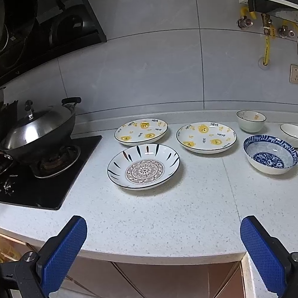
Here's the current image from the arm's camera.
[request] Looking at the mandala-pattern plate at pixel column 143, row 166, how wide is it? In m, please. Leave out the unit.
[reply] 0.19
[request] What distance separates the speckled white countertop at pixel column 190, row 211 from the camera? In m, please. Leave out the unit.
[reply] 0.37
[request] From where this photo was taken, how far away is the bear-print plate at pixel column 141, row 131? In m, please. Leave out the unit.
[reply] 0.69
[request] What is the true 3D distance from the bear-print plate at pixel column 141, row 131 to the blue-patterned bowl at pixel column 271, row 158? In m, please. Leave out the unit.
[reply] 0.47
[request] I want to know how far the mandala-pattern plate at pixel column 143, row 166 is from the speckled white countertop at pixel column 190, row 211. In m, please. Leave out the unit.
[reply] 0.19
